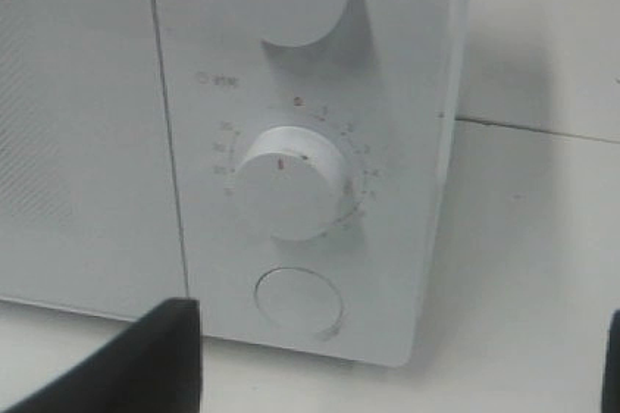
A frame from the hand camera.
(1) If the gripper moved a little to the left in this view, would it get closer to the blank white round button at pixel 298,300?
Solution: yes
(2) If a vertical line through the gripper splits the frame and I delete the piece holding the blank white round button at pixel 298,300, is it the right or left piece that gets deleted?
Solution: left
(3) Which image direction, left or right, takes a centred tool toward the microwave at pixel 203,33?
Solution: left
